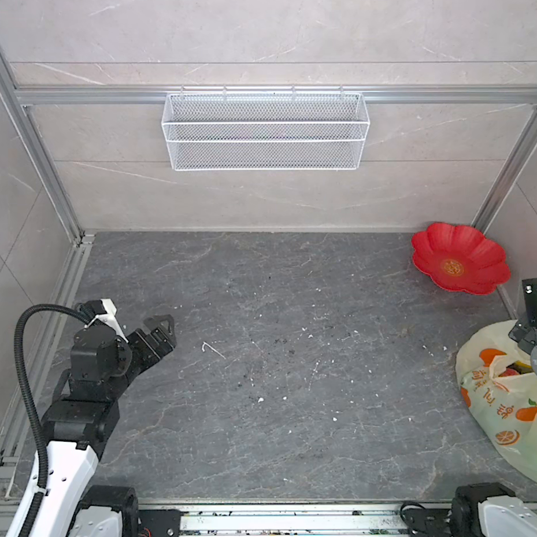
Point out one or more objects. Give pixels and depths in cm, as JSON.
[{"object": "red flower-shaped plastic bowl", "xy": [456, 258], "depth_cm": 116.8}, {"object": "white wire mesh basket", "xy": [291, 136], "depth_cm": 95.7}]
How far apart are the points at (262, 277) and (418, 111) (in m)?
0.555
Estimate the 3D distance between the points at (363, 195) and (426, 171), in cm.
17.2
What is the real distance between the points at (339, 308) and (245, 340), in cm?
25.2
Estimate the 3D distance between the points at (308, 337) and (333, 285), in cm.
17.7
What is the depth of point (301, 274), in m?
1.133
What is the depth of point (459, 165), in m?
1.110
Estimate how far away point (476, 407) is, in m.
0.851
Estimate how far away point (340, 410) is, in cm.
89.6
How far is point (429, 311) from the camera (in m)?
1.062
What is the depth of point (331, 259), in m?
1.171
